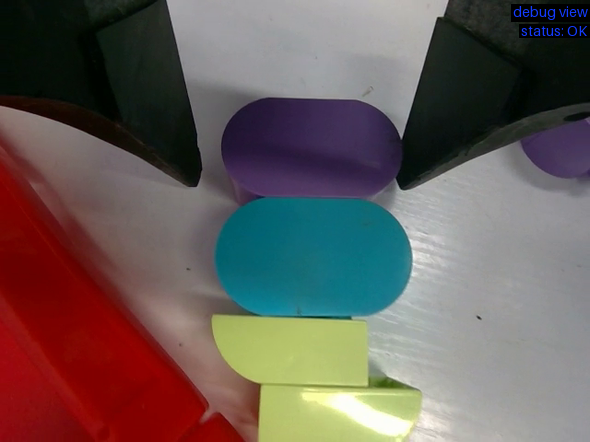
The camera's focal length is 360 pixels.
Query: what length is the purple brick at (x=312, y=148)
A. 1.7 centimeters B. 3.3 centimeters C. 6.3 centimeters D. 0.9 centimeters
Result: C.
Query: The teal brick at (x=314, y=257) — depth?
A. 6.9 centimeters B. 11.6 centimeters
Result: B.
